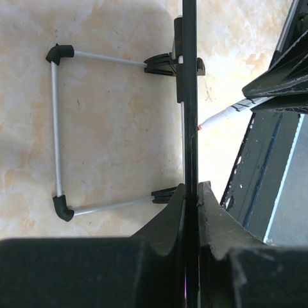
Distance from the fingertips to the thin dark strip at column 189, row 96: 56 mm.
